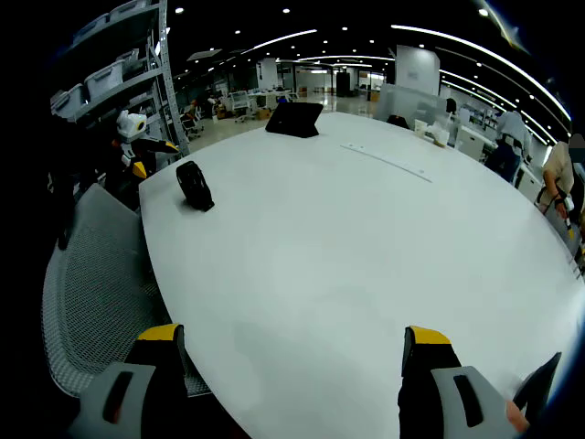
[request] Of the spot at pixel 388,94 and the spot at pixel 263,111, which sits deeper in the scene?
[reply] The spot at pixel 263,111
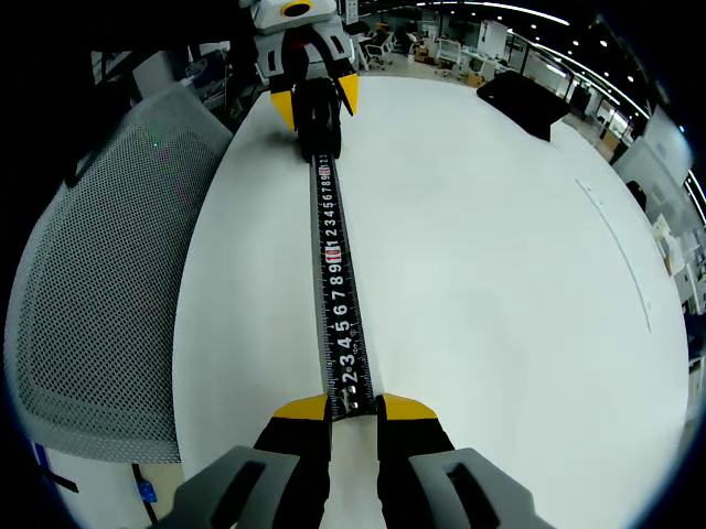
[request] Of the spot at pixel 400,138 and the spot at pixel 527,135, which sits deeper in the scene?
[reply] The spot at pixel 527,135
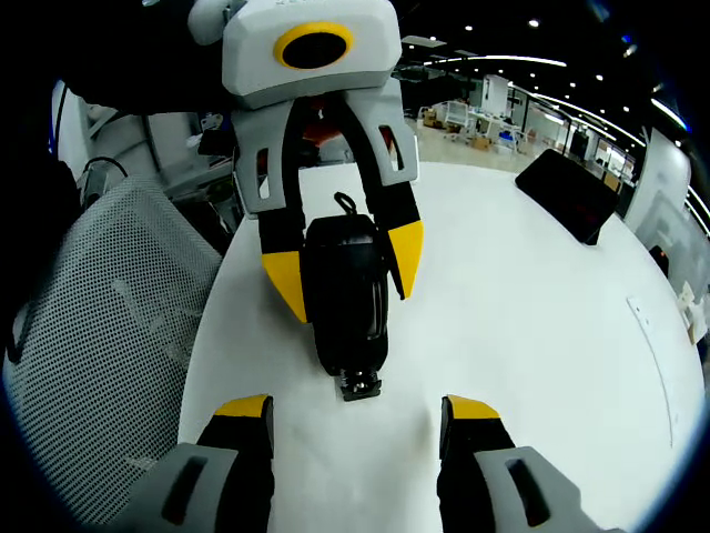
[request] Of the spot at pixel 438,139 and the spot at pixel 497,384, which sits deeper in the scene?
[reply] The spot at pixel 438,139
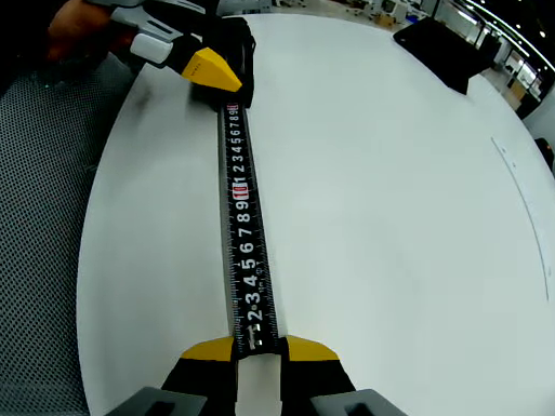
[request] Of the spot at pixel 194,193 and the spot at pixel 286,325, which sits deeper in the scene?
[reply] The spot at pixel 194,193
